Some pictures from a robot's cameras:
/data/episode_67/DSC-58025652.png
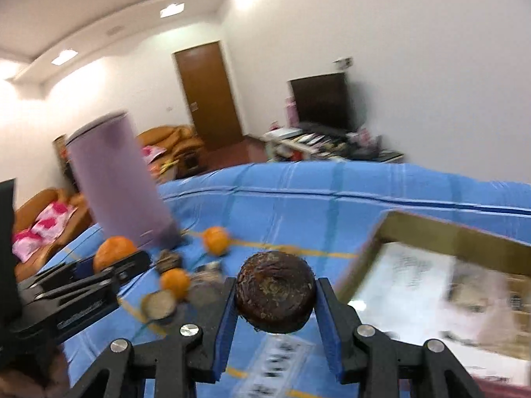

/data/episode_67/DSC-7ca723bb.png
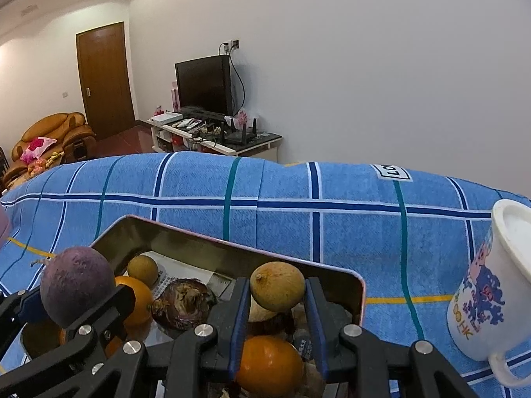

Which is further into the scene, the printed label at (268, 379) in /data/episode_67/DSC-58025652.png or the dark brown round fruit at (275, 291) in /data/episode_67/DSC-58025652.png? the printed label
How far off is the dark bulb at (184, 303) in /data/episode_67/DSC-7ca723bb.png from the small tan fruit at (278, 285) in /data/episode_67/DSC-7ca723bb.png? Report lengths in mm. about 70 mm
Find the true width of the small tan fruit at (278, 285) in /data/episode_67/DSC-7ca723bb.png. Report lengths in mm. about 26 mm
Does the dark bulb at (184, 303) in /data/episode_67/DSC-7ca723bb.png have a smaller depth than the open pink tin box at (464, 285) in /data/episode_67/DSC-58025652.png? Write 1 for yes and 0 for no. 1
